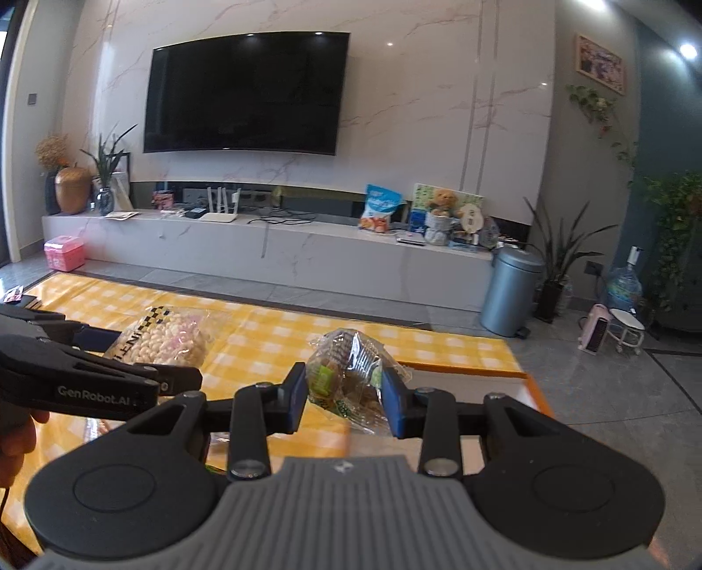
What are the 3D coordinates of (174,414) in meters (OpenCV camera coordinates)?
(-0.047, 0.032, 0.077)

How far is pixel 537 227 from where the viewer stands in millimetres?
1670

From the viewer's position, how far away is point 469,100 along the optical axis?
4.712 feet

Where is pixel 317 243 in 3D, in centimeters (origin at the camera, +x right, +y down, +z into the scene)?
(-14.2, -25.7, 158.8)

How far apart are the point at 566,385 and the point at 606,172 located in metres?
1.378

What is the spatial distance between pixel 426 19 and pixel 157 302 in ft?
5.976

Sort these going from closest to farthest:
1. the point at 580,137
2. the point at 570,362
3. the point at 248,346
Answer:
the point at 248,346, the point at 570,362, the point at 580,137

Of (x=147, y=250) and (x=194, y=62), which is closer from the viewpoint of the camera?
(x=194, y=62)

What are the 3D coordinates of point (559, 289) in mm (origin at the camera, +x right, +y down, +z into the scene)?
(1181, -39, 1558)

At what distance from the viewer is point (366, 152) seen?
63.70 inches

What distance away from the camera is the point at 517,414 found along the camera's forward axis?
0.079 meters

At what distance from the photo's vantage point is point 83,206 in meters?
1.765

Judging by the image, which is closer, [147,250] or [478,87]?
[478,87]

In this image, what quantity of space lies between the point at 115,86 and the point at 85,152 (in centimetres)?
50.9

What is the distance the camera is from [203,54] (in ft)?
4.374

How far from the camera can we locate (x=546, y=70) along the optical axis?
1.279 m

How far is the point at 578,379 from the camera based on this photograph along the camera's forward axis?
1163 mm

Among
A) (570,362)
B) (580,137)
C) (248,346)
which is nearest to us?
(248,346)

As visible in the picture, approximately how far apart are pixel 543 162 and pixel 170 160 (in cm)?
222.1

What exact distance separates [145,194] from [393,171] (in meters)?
1.609

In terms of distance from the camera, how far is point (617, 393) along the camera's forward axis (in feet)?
3.468

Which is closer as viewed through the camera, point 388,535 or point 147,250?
point 388,535

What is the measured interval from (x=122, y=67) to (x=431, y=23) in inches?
78.38
